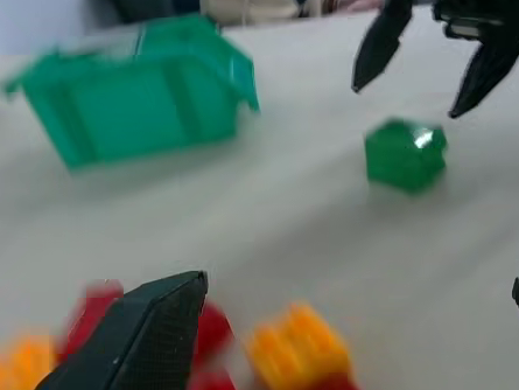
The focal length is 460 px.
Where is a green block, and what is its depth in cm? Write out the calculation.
Position in the image: (405, 150)
Edge pixels: (366, 148), (445, 163)
Size in the image = √((445 - 366)² + (163 - 148)²) = 80 px
Real size ≈ 5.6 cm
Distance = focal length × real size / size in the image = 460 × 5.6 / 80 = 32.2 cm
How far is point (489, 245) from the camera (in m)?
0.250
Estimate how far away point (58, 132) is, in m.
0.387
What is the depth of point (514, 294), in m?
0.102
